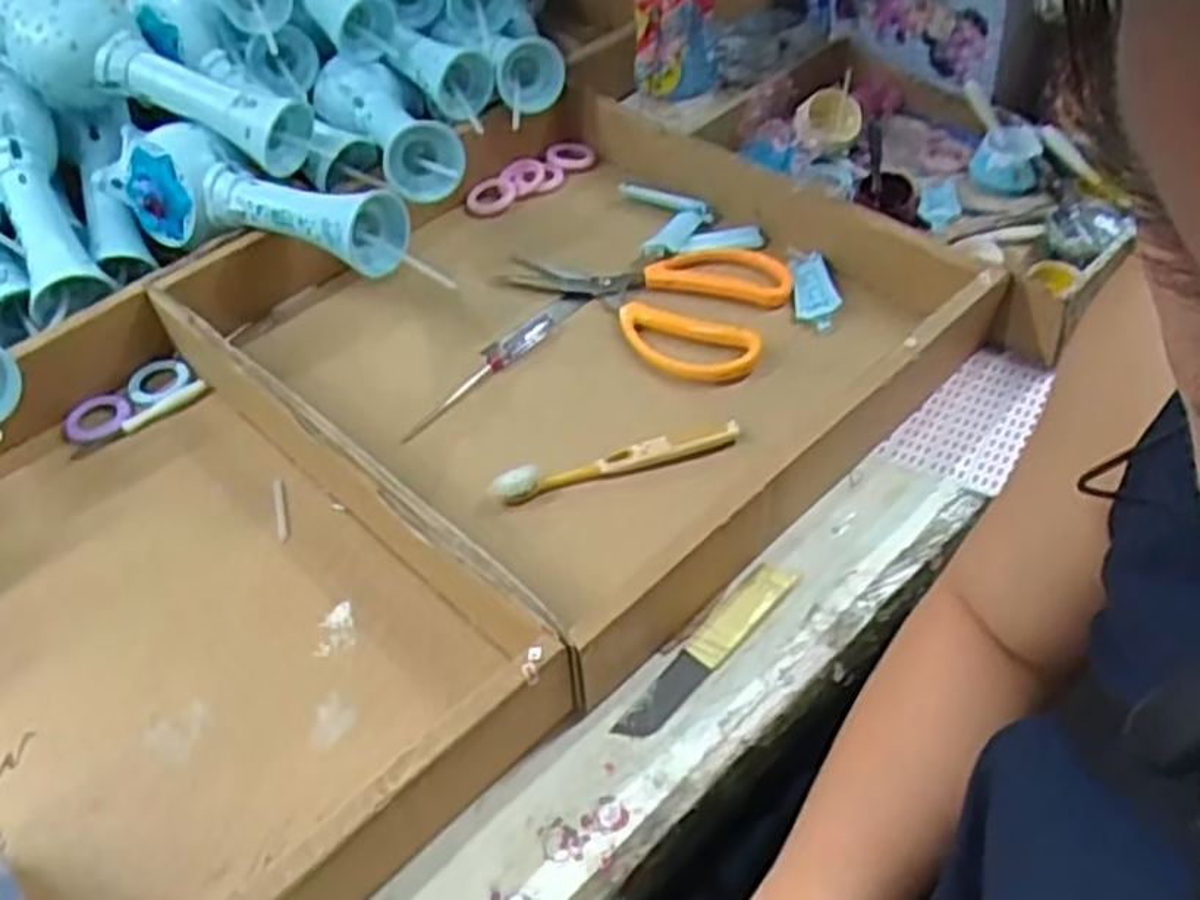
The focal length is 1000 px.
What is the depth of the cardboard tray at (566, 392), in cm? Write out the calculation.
Opposite edges: (478, 632), (893, 222)
Real span across the line of sight ≈ 35.2 cm
Apparent span = √((893 - 478)² + (632 - 222)²) = 583 px
Distance from the camera = focal length · real span / apparent span = 1000 · 35.2 / 583 = 60.4 cm
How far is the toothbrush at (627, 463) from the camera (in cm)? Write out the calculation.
Opposite edges: (488, 493), (740, 427)
Real span across the line of sight ≈ 14.0 cm
Apparent span = √((740 - 488)² + (493 - 427)²) = 260 px
Distance from the camera = focal length · real span / apparent span = 1000 · 14.0 / 260 = 53.8 cm
